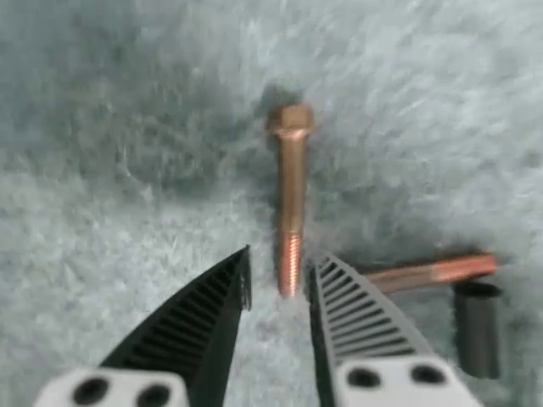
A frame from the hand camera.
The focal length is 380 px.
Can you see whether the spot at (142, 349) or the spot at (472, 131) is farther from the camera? The spot at (472, 131).
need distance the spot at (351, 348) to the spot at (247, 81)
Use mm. 104 mm.
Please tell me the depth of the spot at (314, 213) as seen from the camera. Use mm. 152 mm.
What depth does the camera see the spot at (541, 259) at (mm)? 162 mm.
